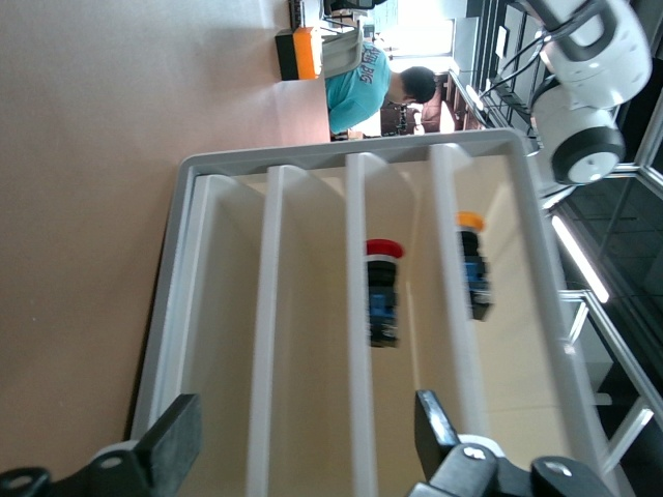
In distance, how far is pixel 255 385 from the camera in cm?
26.2

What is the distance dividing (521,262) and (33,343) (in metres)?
0.305

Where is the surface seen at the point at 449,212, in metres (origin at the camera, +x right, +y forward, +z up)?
(0.082, 0.289, 0.029)

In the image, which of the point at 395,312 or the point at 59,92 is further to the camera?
the point at 395,312

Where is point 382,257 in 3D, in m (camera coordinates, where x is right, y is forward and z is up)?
(0.036, 0.302, -0.003)

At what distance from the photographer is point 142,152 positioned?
0.949 ft

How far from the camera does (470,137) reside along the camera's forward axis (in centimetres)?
32.4

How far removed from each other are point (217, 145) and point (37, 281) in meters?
0.261

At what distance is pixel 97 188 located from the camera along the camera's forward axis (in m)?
0.241

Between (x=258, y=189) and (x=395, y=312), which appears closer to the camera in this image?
(x=395, y=312)

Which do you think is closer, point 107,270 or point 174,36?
point 107,270

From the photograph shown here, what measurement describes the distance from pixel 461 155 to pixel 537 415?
197mm

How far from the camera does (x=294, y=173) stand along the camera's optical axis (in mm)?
335

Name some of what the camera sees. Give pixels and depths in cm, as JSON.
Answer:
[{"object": "red-capped button", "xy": [381, 292], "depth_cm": 29.0}, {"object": "orange-capped button", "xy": [474, 271], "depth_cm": 28.5}]

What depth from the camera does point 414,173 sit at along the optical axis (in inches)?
13.65

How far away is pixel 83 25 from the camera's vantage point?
23.2cm

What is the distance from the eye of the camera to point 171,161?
1.080 feet

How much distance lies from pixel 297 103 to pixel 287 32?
0.678 feet
